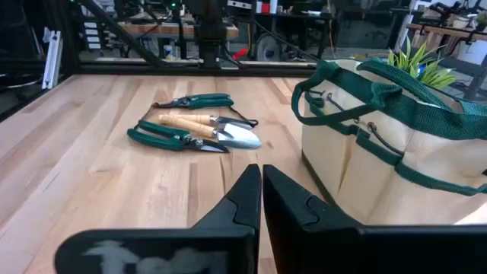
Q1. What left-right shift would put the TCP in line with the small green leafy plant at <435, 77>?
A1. Right by 9.3 inches.

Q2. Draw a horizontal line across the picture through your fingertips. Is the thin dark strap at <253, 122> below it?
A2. No.

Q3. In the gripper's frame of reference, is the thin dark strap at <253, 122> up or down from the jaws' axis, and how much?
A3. Down by 3.4 inches.

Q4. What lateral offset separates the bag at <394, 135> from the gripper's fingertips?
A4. Right by 4.4 inches.

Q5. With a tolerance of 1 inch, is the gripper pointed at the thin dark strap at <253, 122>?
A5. No.

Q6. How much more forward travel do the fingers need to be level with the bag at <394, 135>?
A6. 3.5 inches.

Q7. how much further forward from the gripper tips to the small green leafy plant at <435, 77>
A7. 8.8 inches.

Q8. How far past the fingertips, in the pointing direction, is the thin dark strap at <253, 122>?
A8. 13.8 inches.

